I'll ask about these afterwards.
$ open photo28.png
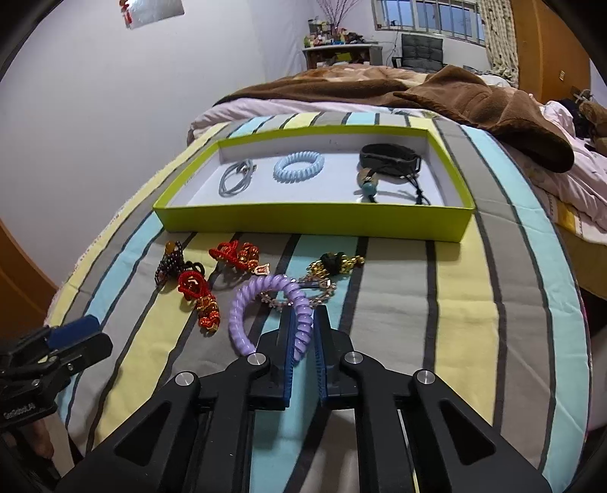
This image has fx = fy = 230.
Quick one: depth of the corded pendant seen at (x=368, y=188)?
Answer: 18.6 cm
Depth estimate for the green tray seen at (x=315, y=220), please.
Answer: 16.4 cm
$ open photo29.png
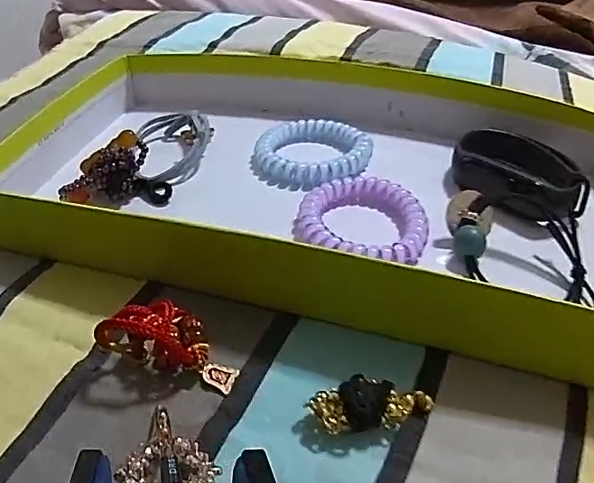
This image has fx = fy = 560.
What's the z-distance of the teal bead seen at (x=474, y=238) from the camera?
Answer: 20.1 cm
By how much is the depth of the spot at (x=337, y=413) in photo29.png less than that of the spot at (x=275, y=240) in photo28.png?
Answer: 3.2 cm
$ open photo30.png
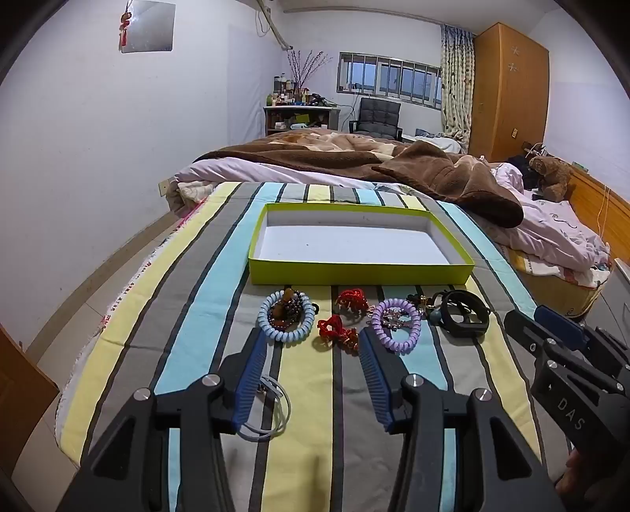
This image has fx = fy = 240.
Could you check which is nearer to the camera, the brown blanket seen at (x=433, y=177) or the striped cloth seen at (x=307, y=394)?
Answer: the striped cloth
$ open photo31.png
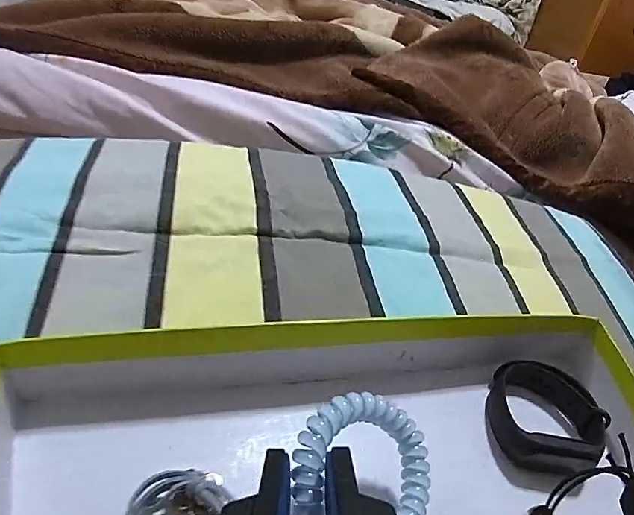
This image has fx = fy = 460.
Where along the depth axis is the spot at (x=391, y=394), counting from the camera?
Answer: 18.0 cm
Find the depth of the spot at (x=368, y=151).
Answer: 45.4 cm
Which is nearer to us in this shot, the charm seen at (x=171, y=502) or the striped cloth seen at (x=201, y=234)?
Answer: the charm
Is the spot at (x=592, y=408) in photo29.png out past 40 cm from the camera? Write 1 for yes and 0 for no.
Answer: 0
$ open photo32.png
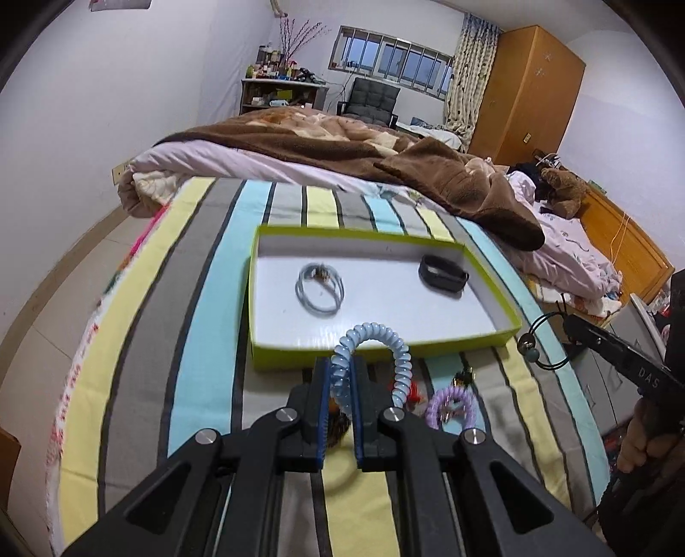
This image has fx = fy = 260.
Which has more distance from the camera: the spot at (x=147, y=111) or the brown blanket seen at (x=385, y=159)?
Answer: the spot at (x=147, y=111)
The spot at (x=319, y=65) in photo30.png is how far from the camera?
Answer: 201.1 cm
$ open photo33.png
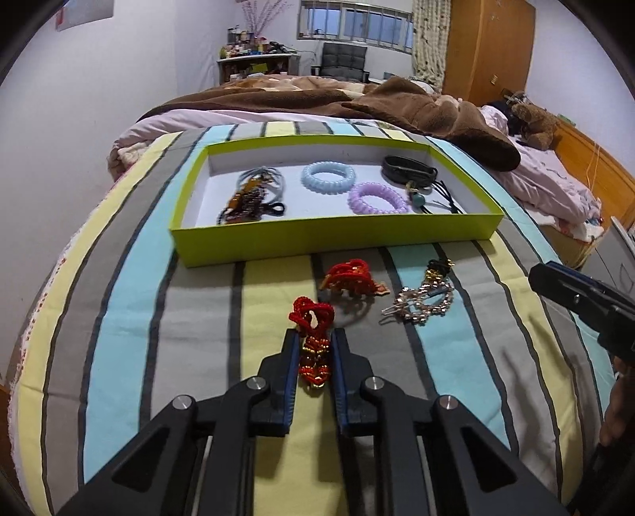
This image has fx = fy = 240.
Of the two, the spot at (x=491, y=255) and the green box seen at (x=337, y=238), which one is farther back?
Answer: the spot at (x=491, y=255)
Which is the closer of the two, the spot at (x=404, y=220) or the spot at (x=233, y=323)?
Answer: the spot at (x=233, y=323)
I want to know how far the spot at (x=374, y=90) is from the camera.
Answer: 62.3 cm
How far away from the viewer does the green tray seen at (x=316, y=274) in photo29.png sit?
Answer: 17.0 cm
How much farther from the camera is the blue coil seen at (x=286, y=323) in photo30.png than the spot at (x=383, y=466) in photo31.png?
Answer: 6.3 cm
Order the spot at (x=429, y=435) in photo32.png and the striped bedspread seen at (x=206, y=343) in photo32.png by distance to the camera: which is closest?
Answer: the spot at (x=429, y=435) in photo32.png
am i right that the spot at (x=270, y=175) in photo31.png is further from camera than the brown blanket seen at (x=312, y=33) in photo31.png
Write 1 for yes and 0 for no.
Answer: 0
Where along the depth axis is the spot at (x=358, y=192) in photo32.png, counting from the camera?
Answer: 56.6 cm
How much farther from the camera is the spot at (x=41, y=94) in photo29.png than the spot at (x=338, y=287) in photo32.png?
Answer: 9.1 cm
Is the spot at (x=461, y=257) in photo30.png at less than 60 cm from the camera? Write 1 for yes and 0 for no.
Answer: 1
